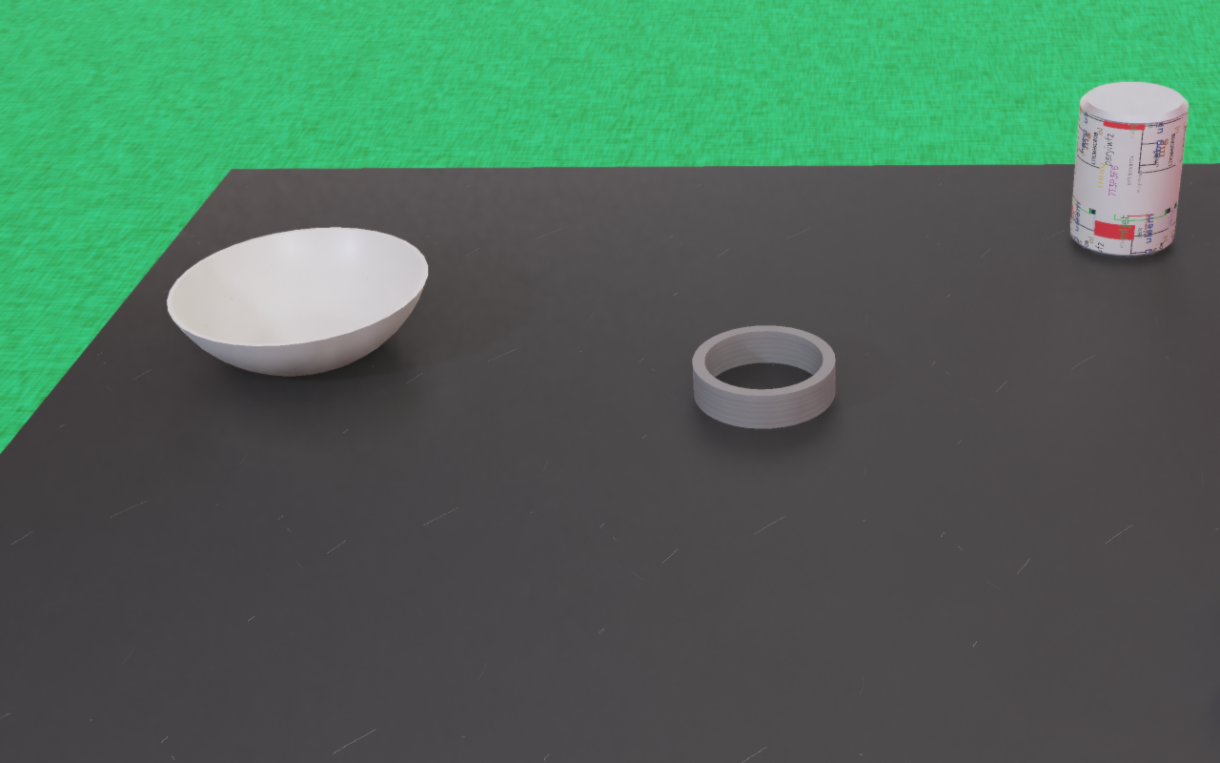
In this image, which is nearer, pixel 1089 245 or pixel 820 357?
pixel 820 357

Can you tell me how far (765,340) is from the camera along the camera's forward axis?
1135 millimetres

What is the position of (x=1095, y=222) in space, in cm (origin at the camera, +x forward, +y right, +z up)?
(123.6, 35.1, 11.5)

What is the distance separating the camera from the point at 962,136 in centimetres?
353.6

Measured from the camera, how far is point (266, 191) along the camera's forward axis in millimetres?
1450

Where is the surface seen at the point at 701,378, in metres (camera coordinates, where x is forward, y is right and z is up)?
(1.084, 0.058, 0.002)

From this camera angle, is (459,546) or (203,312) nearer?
(459,546)

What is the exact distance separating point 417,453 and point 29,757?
313 mm

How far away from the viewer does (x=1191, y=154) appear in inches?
133.19

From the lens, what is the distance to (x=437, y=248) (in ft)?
4.366

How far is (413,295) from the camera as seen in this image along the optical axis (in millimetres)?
1153

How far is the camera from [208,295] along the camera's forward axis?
3.985 feet

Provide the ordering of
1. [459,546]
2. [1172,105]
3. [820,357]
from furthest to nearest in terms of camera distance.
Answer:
[1172,105], [820,357], [459,546]

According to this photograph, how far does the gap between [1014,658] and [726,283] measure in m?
0.451

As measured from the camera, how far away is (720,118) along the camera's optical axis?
3.708 meters

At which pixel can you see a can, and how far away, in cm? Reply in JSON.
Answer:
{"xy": [1128, 169], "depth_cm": 120.4}

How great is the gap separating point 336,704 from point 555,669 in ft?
0.369

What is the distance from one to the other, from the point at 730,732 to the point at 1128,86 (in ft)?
2.099
